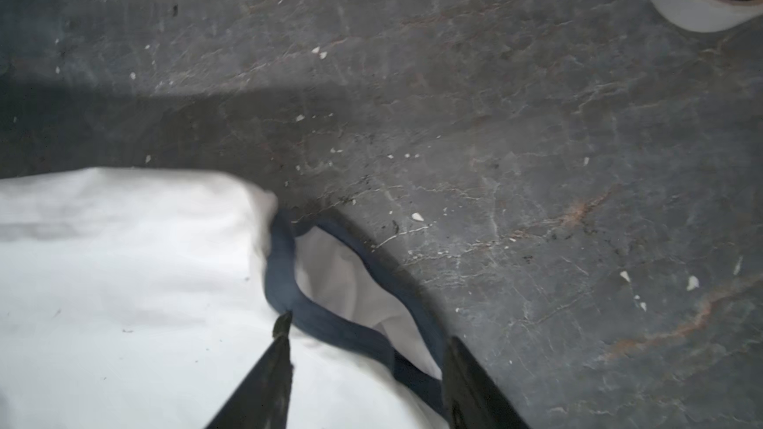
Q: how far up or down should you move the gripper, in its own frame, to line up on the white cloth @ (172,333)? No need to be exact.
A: 11 cm down
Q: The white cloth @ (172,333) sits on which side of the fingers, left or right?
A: left
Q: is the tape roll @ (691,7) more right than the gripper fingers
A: yes
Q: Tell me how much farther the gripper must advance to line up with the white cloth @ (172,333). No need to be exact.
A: 9 cm
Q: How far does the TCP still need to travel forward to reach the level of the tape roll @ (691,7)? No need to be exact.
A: 17 cm
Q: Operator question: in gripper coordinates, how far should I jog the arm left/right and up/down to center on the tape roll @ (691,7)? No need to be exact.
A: 23 cm right, 10 cm up
